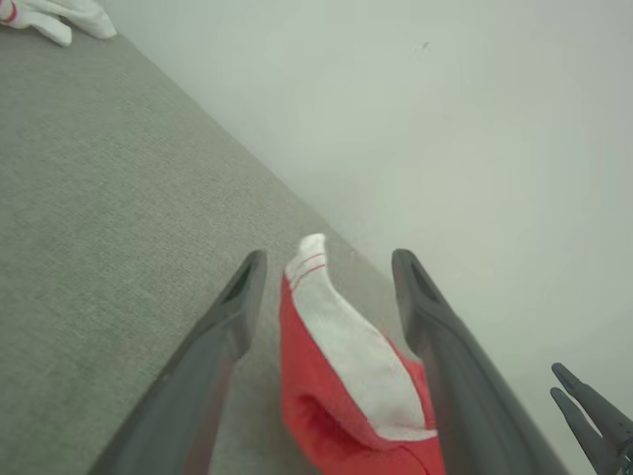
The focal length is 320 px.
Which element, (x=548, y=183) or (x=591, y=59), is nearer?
(x=591, y=59)

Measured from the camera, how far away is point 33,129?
0.673ft

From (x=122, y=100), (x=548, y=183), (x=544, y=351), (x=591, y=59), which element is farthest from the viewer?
(x=544, y=351)

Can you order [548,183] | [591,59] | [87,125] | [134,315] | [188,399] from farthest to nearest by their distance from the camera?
[548,183] → [591,59] → [87,125] → [134,315] → [188,399]

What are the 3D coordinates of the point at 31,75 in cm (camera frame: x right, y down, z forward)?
(-20.7, -11.8, 23.1)

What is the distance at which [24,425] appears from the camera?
0.125 metres

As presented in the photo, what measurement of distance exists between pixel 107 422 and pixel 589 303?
0.828 m

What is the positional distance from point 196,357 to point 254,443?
0.148 m

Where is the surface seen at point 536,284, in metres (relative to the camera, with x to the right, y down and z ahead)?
(0.450, 0.096, 0.628)

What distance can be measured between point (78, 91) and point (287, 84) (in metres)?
0.328

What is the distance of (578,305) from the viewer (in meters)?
0.636

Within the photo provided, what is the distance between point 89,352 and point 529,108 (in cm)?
60.7

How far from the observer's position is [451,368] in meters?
0.066

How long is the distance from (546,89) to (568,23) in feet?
0.281

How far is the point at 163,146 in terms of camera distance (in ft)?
0.936

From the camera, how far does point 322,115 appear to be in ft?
1.756

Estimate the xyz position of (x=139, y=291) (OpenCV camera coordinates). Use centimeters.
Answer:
(-10.4, 3.2, 18.8)

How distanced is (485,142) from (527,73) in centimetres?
10.9

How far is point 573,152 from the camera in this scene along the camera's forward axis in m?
0.503

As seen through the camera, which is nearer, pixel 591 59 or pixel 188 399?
pixel 188 399

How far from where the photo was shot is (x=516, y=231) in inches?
22.85

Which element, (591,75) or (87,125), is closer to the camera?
(87,125)

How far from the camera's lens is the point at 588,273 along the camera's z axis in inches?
23.58
